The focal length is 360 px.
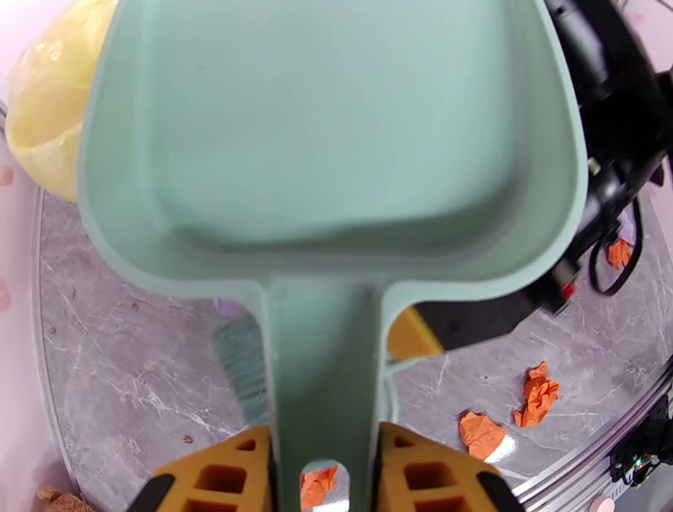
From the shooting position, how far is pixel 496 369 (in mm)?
374

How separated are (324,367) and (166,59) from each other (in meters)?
0.108

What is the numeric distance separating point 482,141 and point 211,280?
0.280 ft

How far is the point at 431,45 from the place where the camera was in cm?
9.3

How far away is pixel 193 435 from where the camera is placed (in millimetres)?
337

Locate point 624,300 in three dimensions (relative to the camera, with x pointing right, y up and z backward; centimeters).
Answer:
(47.8, -5.8, -40.6)

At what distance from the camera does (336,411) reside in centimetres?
6.9

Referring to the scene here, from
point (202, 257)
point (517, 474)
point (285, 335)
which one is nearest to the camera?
point (285, 335)

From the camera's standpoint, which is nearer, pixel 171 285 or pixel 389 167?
pixel 171 285

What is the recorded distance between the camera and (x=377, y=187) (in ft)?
0.324

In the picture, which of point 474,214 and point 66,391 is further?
point 66,391

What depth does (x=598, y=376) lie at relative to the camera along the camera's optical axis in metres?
0.372

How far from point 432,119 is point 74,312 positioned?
464mm

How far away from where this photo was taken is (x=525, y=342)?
38.4 centimetres

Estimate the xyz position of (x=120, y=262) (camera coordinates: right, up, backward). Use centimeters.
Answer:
(-4.7, 0.0, -7.1)

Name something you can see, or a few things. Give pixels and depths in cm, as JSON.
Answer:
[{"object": "dustpan", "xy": [336, 127], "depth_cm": 9.7}]

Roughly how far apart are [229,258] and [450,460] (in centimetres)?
7.6

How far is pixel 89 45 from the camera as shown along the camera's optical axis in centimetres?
20.8
